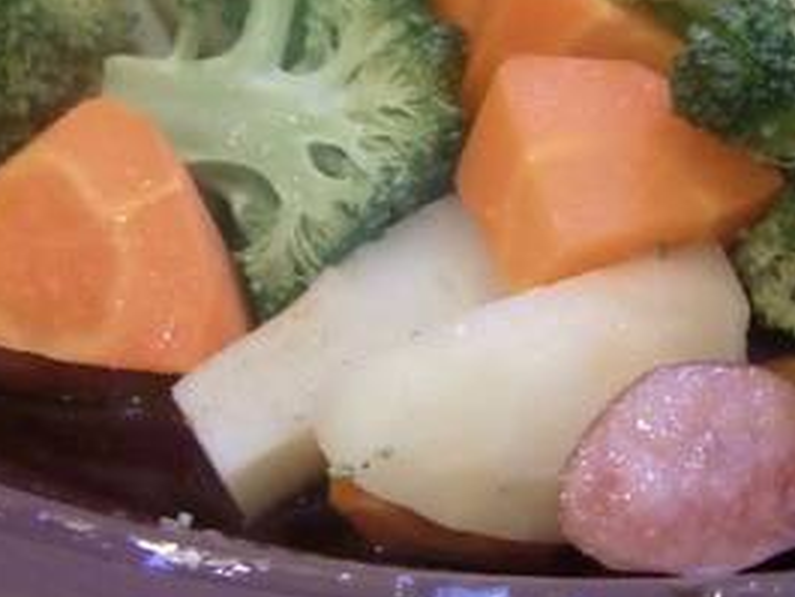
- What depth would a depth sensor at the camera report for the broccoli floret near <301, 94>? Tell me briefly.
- 15.0 inches.
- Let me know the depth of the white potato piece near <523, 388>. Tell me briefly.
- That's 13.6 inches.
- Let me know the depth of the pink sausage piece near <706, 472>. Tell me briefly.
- Approximately 13.0 inches.
